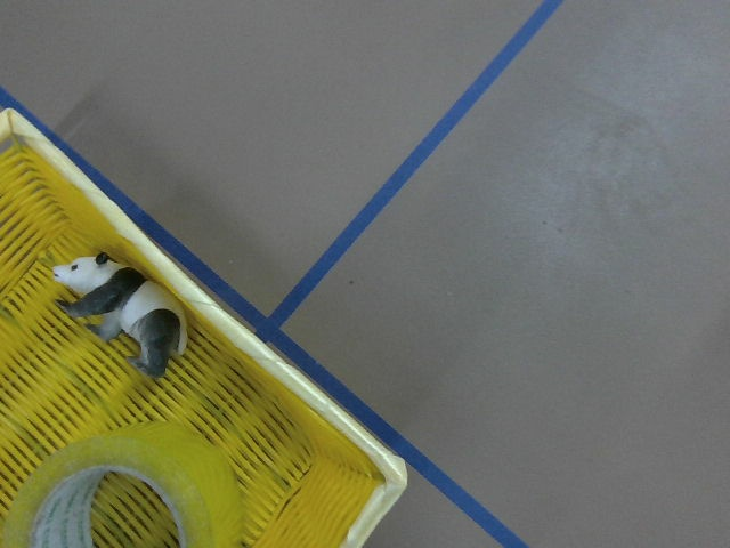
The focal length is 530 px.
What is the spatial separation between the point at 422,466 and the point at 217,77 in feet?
0.940

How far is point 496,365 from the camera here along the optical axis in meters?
0.328

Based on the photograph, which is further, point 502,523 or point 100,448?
point 502,523

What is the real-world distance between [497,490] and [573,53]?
0.943ft

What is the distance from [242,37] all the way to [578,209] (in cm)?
25.3

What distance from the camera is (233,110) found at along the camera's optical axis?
13.90 inches

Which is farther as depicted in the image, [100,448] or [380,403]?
[380,403]

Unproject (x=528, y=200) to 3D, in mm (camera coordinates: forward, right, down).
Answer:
(341, 106, -46)

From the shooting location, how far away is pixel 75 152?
35.1 cm

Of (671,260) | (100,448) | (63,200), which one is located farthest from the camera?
(671,260)

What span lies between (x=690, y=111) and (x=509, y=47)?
0.414ft

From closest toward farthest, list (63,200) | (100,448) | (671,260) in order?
(100,448) → (63,200) → (671,260)

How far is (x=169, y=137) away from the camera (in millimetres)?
351

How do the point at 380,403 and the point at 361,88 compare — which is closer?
the point at 380,403

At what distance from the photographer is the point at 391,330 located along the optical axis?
0.332 metres

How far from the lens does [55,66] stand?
35.9cm

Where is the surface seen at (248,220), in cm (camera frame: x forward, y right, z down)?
(34.3, -7.6, -3.3)

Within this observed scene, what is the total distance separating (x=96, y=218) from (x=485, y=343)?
23.9cm

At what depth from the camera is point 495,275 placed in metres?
0.335

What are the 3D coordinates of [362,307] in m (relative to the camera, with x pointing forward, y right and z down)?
(0.334, -0.002, 0.023)

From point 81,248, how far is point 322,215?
0.154 m

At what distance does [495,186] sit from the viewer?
1.124 feet

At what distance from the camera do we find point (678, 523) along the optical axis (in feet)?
1.032
